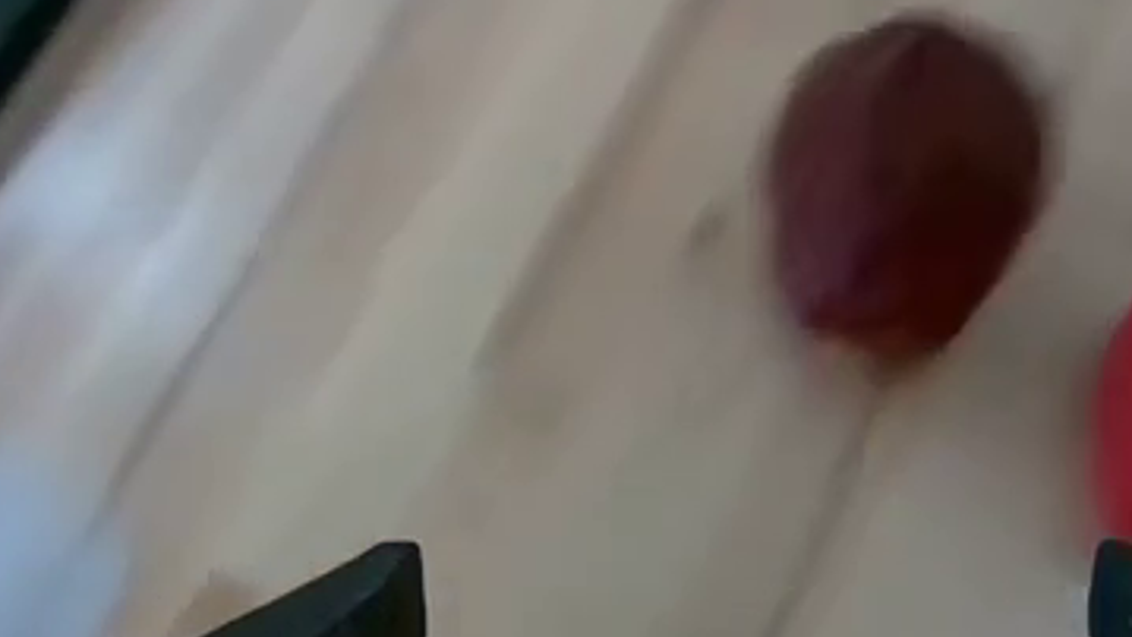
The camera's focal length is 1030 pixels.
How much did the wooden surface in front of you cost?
Can't tell from a photo.
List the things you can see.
Dark red object, part of a brighter red object, wooden surface, black gripper tips.
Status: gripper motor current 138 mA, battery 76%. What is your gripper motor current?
My gripper motor current is 138 mA.
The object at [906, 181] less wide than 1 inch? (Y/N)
N
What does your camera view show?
A blurry close-up of a light wooden surface with a rounded dark red object on it, part of a brighter red object at the right edge, and black gripper tips at the bottom.
